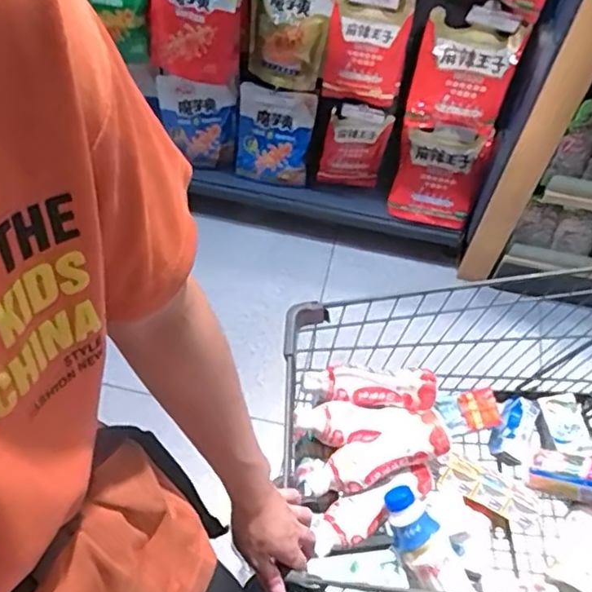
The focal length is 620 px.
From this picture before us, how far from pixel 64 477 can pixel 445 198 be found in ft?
4.742

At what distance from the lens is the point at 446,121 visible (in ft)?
4.929

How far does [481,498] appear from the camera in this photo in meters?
0.909

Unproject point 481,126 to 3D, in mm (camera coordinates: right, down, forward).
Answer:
(445, -406, 1481)

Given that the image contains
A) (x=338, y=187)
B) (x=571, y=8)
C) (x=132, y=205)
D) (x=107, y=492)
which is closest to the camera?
(x=132, y=205)

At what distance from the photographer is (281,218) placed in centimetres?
183.6

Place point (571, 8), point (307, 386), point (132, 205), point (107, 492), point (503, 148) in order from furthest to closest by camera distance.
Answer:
point (503, 148), point (571, 8), point (307, 386), point (107, 492), point (132, 205)

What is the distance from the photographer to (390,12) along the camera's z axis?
1.336 meters

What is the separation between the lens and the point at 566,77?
1302mm

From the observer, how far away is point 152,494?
0.472 metres

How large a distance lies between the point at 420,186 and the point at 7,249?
58.84 inches

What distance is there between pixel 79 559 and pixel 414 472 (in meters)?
0.549

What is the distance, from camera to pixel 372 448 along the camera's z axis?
86.8 cm

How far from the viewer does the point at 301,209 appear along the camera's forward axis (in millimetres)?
1790

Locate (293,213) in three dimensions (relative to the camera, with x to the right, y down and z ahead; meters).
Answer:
(-0.006, -0.242, 1.806)

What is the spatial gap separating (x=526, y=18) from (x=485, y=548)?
3.436ft

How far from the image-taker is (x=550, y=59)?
4.332 feet

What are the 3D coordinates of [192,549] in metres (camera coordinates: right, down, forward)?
(-0.089, 0.216, 0.521)

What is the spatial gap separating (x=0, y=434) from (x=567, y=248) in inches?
61.65

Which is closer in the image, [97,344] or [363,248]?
[97,344]

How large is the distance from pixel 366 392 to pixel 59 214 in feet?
2.224

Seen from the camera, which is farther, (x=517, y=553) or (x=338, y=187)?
(x=338, y=187)

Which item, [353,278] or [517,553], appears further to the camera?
[353,278]
